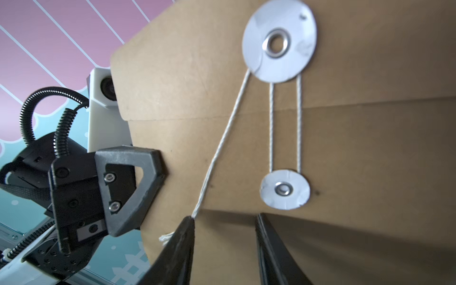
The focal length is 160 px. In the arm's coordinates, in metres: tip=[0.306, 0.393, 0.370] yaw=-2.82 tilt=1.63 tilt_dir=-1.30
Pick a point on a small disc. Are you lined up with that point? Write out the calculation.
Small disc: at (282, 20)
Where the gripper would land if it went straight down: (225, 228)
Offset right in the image ≈ 0.072 m
Offset up in the image ≈ -0.007 m (measured parallel to the ground, though from here the point appears above the landing spot)
Image right, in the arm's axes = (cos(yaw), sin(yaw)) = (cos(-2.82), sin(-2.82)) = (-0.949, -0.316)
Image up, in the arm's axes = (-sin(yaw), cos(yaw)) = (0.316, -0.949)
Move = offset right * image right + offset up * image up = 0.072 * (-0.949, -0.316) + (-0.007) * (0.316, -0.949) = (-0.071, -0.016) m
New position = tip + move = (0.306, 0.393) + (-0.071, -0.016) = (0.235, 0.377) m
Distance to move = sqrt((-0.071)^2 + (-0.016)^2) = 0.073 m
Lined up (within 0.02 m)? 0.073 >= 0.02, so no
